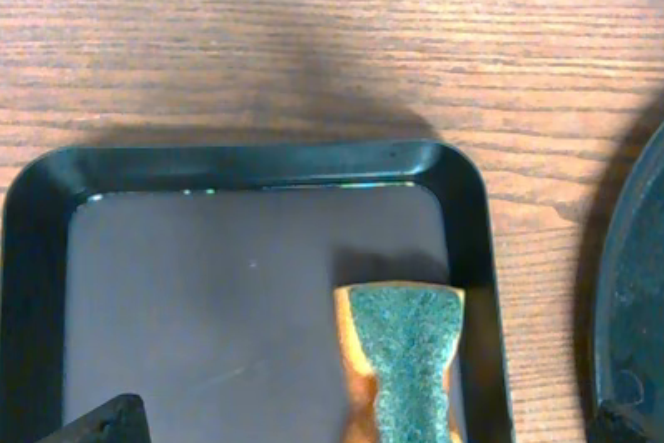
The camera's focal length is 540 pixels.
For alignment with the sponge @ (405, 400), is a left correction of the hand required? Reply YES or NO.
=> NO
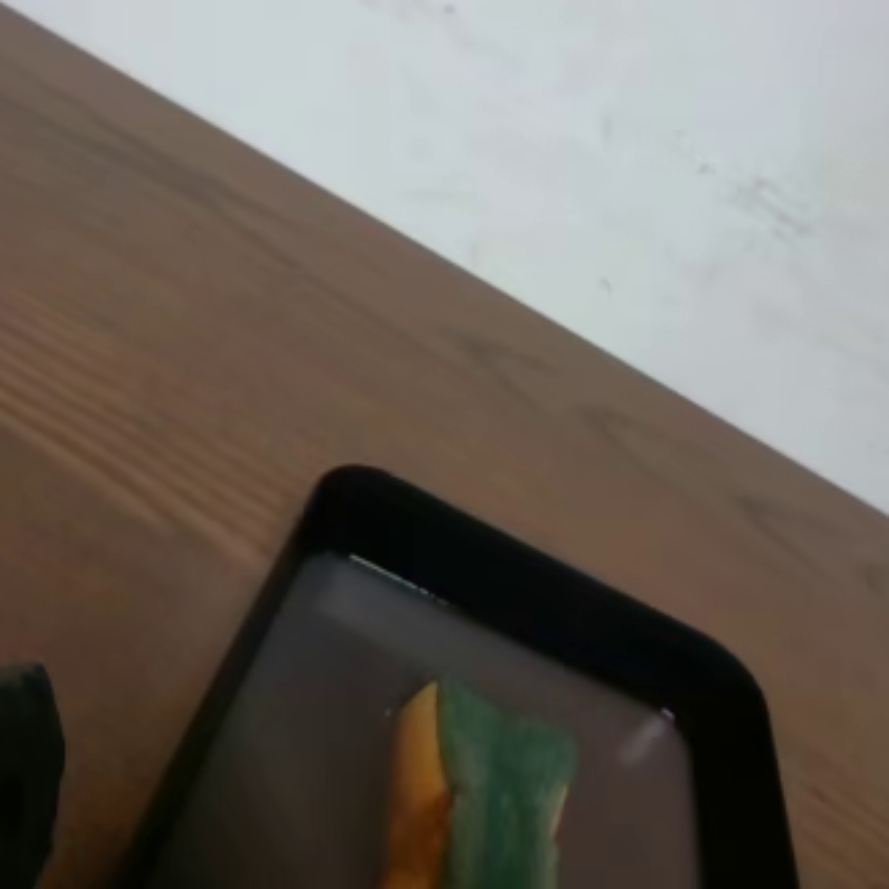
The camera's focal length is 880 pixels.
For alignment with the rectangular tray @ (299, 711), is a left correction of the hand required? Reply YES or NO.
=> YES
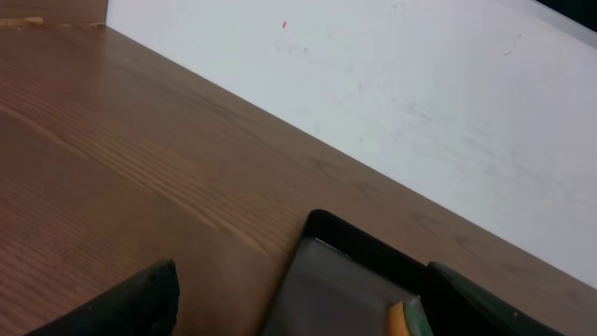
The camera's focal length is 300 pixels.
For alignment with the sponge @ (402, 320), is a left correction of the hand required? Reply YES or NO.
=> NO
